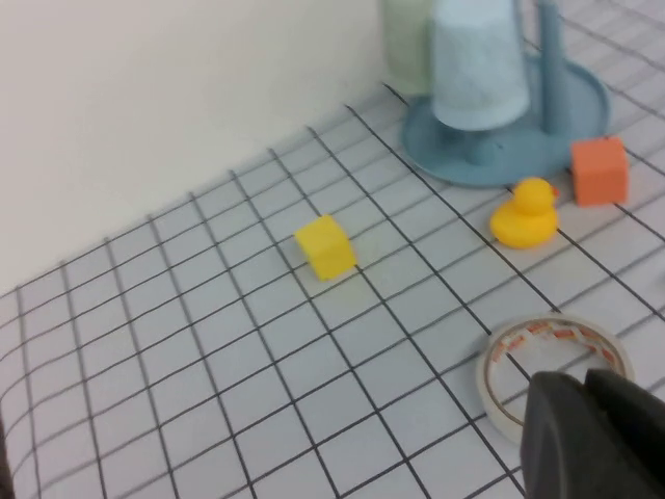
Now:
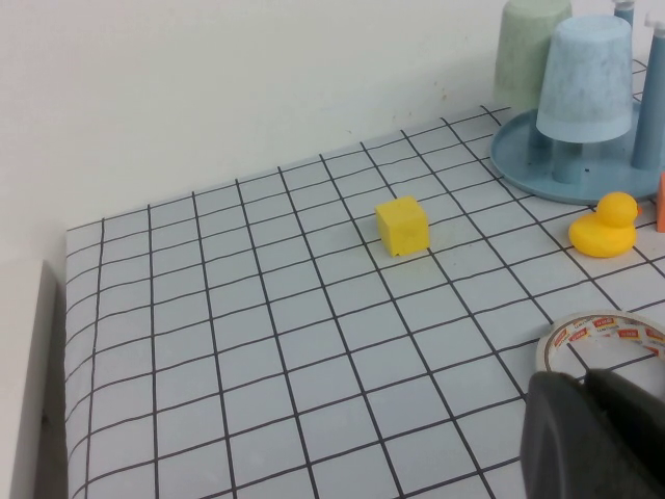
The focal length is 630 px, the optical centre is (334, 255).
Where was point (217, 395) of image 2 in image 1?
[168, 477]
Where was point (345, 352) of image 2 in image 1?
[290, 402]
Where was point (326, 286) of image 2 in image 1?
[260, 327]
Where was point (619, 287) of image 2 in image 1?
[549, 278]
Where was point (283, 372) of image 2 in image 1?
[230, 436]
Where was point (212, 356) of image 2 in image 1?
[155, 430]
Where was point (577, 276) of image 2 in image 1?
[505, 272]
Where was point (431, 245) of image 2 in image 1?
[359, 261]
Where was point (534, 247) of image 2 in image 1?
[460, 246]
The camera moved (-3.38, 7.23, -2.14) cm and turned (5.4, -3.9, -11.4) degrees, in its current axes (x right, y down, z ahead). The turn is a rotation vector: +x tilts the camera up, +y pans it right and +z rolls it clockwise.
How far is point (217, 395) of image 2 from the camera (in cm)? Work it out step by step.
Match in image 1: (168, 477)
Lens distortion: small
With the camera's turn undone = (168, 477) rotated by (-5.4, 3.9, 11.4) degrees = (161, 507)
Parallax in y = 507 - 395 = 112 px
Pixels from centre = 507 - 255 = 252 px
Depth = (focal length * move down - pixels from centre * move ahead) / parallax = (630 * 7.23 - 252 * (-2.14)) / 112 = (4554.9 - (-539.28)) / 112 = 5094.18 / 112 = 45.5 cm
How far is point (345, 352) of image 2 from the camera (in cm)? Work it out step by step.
Match in image 1: (290, 402)
Lens distortion: small
With the camera's turn undone = (290, 402) rotated by (-5.4, 3.9, 11.4) degrees = (297, 457)
Parallax in y = 457 - 352 = 105 px
Pixels from centre = 457 - 255 = 202 px
Depth = (focal length * move down - pixels from centre * move ahead) / parallax = (630 * 7.23 - 202 * (-2.14)) / 105 = (4554.9 - (-432.28)) / 105 = 4987.18 / 105 = 47.5 cm
